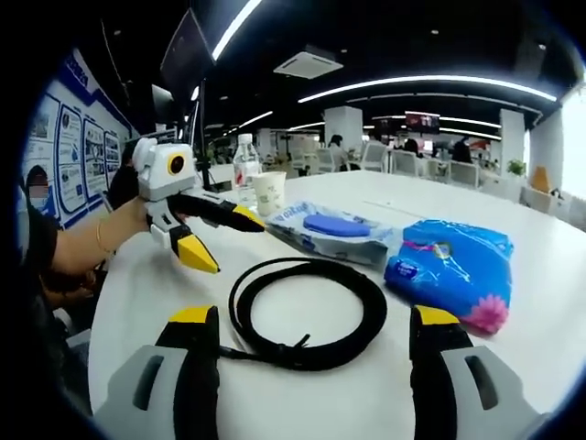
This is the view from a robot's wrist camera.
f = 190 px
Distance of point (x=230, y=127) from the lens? approx. 4.77 m
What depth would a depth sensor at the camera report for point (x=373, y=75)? approx. 2.99 m
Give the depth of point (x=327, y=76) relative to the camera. approx. 3.35 m
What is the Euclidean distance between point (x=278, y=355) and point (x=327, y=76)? approx. 4.65 m
